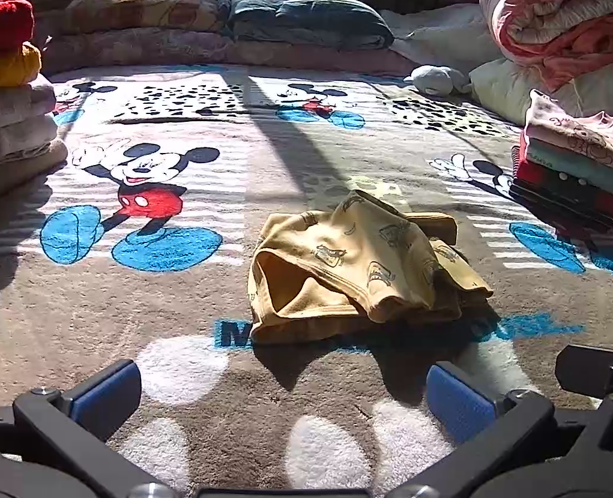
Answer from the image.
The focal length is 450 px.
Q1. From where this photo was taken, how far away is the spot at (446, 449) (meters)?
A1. The depth is 0.289m.

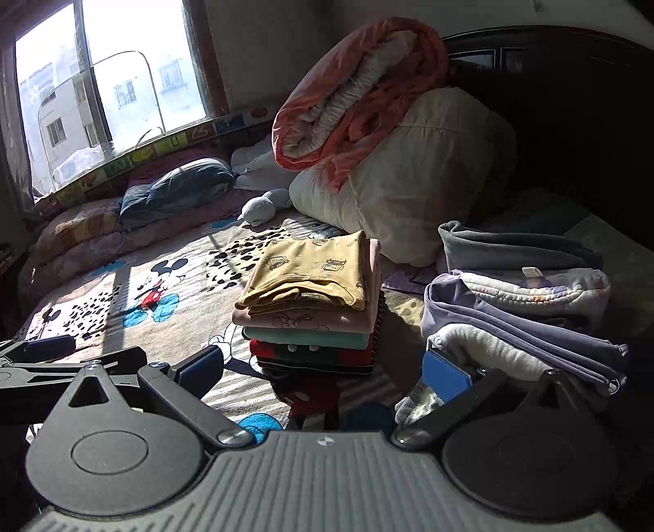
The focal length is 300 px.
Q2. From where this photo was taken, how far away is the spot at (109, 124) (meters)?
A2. The depth is 1.304m.

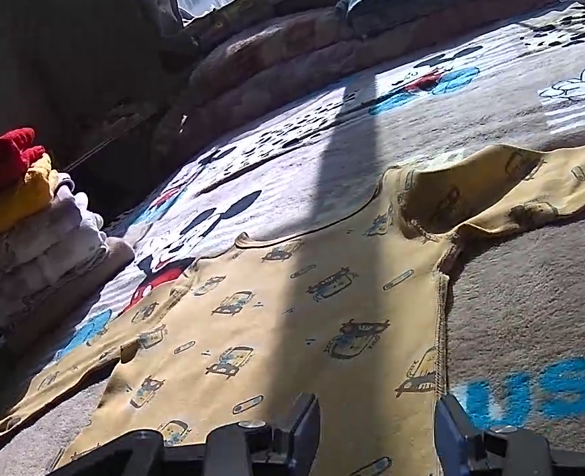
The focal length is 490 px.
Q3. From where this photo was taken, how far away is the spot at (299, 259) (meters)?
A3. The depth is 0.389m.

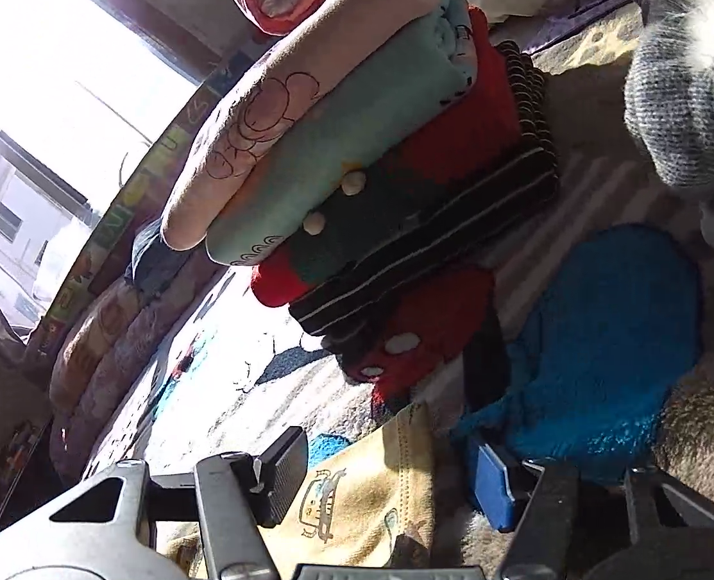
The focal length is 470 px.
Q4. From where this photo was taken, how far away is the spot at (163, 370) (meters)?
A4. The depth is 0.806m.

